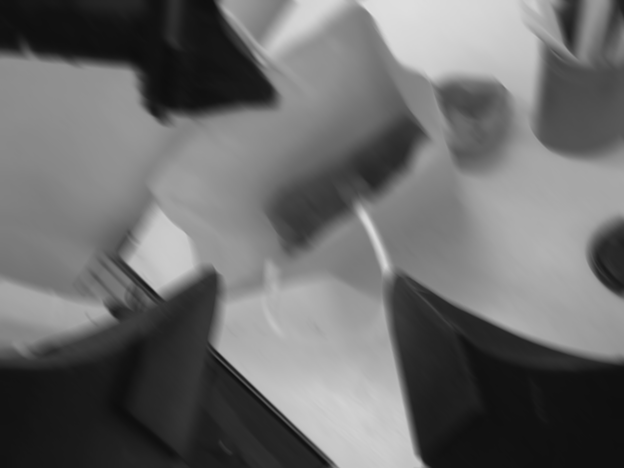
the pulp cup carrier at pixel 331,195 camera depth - 48.2 cm
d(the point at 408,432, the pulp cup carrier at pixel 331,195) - 29.1 cm
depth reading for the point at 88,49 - 20.2 cm
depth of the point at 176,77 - 23.2 cm
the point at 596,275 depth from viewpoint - 40.6 cm
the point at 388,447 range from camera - 43.7 cm
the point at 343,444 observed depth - 46.0 cm
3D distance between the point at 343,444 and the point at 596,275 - 34.3 cm
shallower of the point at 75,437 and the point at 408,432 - the point at 75,437
